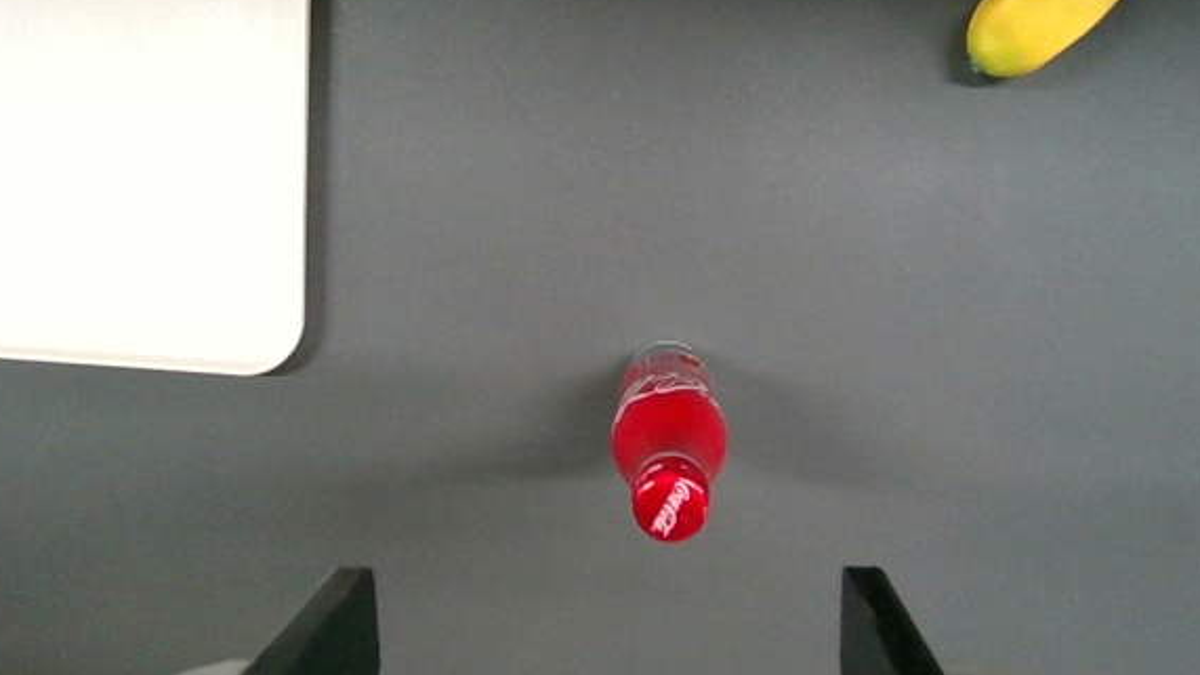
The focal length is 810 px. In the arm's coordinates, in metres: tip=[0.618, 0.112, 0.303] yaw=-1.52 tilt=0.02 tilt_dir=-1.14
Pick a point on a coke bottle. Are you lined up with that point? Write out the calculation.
Coke bottle: at (669, 440)
Going straight down, the gripper lands at: (627, 333)
Error right in the picture ≈ 0.018 m
Error up in the picture ≈ -0.019 m
Picture right, in the arm's axes = (cos(yaw), sin(yaw)) = (cos(-1.52), sin(-1.52)) = (0.051, -0.999)
Picture up, in the arm's axes = (-sin(yaw), cos(yaw)) = (0.999, 0.051)
Move = error right · picture right + error up · picture up = 0.018 · (0.051, -0.999) + (-0.019) · (0.999, 0.051) = (-0.018, -0.019) m
Goal = tip + move = (0.618, 0.112) + (-0.018, -0.019) = (0.600, 0.093) m
Length of the move = √((-0.018)² + (-0.019)²) = 0.026 m
Lined up (within 0.02 m)? 0.026 ≥ 0.02, so no
